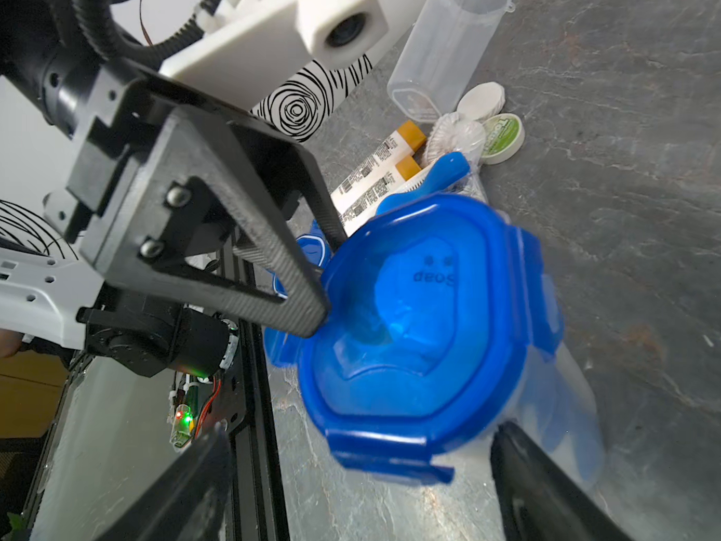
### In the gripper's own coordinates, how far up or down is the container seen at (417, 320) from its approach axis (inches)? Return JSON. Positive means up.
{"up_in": 0.8}

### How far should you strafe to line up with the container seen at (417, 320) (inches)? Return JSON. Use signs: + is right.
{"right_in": 0.7}

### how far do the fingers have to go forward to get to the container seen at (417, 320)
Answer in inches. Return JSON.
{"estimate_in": 0.9}

